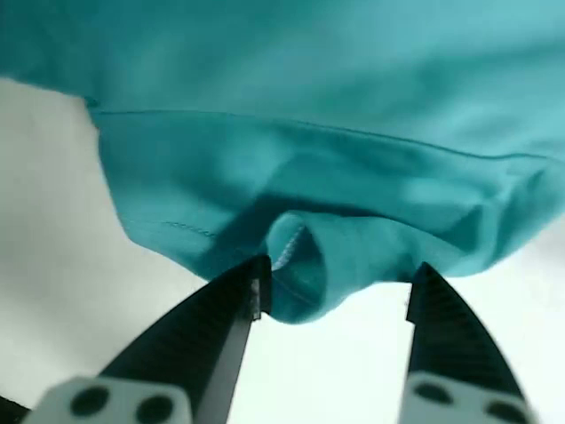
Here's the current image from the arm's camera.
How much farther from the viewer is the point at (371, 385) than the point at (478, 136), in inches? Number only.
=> 2.8
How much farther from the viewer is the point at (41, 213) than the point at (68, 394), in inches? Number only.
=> 2.9
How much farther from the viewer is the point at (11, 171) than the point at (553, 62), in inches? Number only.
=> 1.5
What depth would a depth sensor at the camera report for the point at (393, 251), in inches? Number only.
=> 4.8
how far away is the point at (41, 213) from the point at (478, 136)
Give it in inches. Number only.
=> 5.8
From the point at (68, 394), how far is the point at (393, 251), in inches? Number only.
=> 3.5
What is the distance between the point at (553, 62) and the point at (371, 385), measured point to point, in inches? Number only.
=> 5.7
